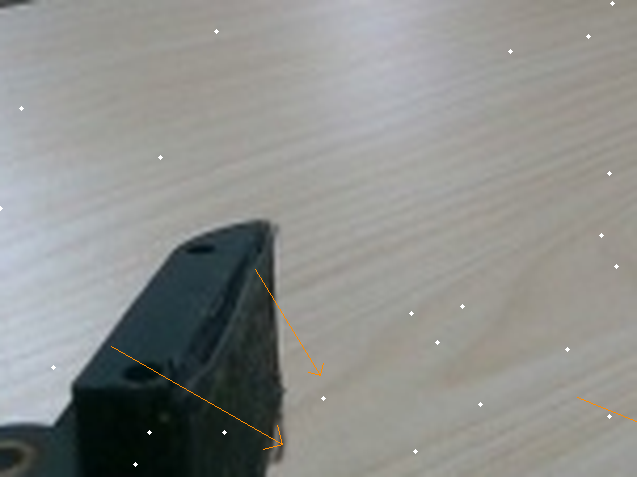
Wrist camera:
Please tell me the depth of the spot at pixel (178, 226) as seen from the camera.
About 0.263 m.
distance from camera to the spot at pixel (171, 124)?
About 0.320 m.
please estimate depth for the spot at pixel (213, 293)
About 0.087 m.
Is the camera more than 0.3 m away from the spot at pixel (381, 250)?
No.
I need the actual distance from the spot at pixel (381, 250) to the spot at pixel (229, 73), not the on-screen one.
About 0.143 m.
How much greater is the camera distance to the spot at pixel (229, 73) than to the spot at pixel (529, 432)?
About 0.178 m.
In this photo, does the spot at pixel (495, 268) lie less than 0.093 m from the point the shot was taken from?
No.
